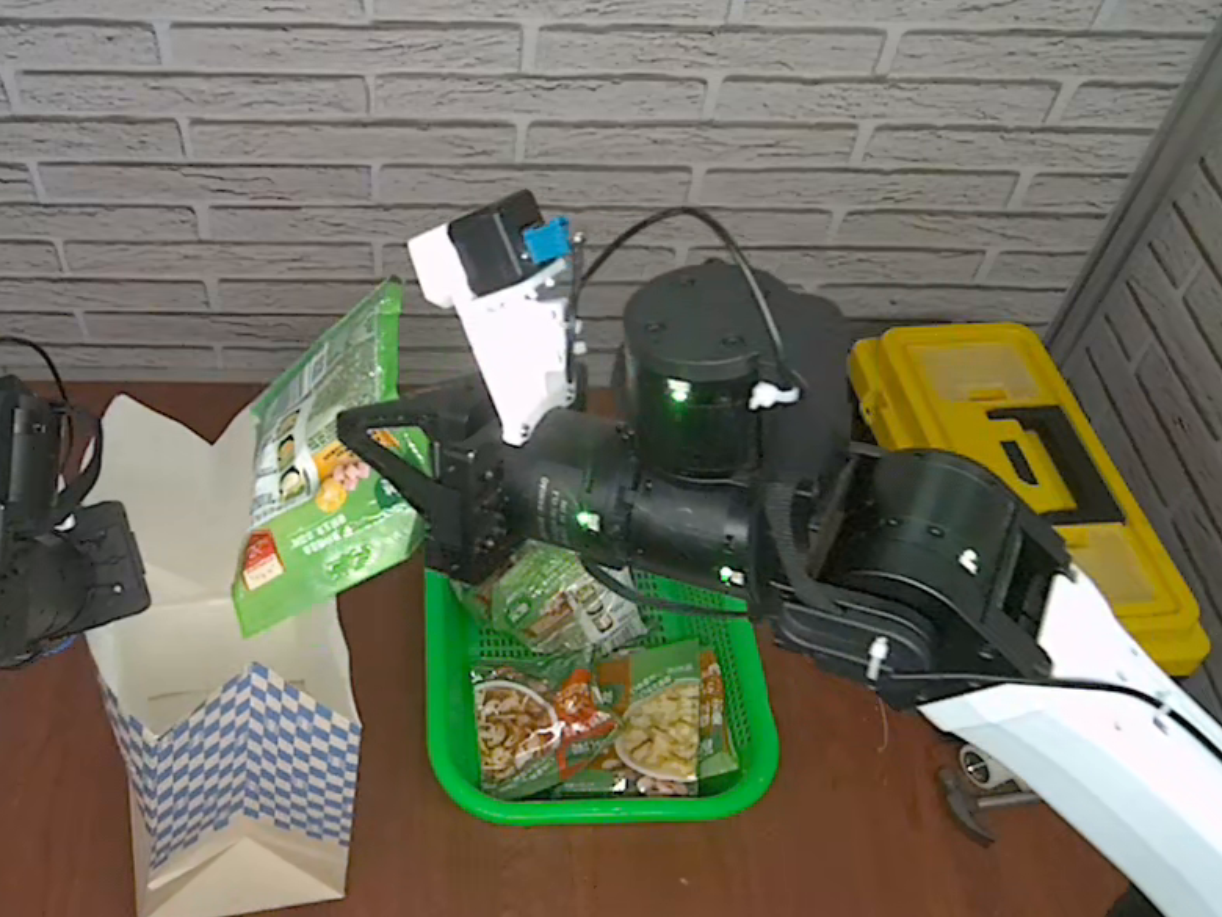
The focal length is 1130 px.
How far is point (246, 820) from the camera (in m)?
0.782
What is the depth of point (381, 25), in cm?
95.8
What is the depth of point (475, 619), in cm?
100.9
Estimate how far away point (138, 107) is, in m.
1.018
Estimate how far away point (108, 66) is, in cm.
98.5
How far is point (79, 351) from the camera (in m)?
1.248
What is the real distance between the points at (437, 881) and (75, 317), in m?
0.703
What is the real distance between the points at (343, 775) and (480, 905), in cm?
25.1
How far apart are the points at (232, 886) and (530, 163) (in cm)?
68.2
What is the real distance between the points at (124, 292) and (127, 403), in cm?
44.7
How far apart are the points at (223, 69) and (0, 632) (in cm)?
66.5
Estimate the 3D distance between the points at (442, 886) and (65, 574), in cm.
45.4
